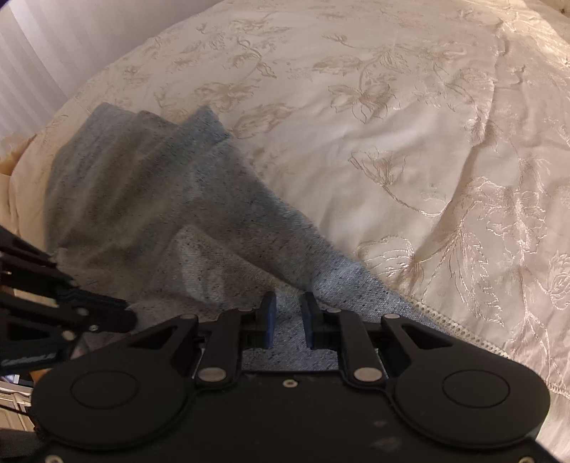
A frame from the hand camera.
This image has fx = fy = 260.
**Which is closer: the surface at 188,122, the surface at 346,43?**
surface at 188,122

**Does the surface at 101,64 or the surface at 229,195 sit farther from the camera?**
surface at 101,64

**Compute the depth difference, the surface at 157,97 minus the surface at 324,71. (in cm) Just the number.**
4.9

**Estimate depth: the surface at 139,317. (in cm) Just the number.**
15.3

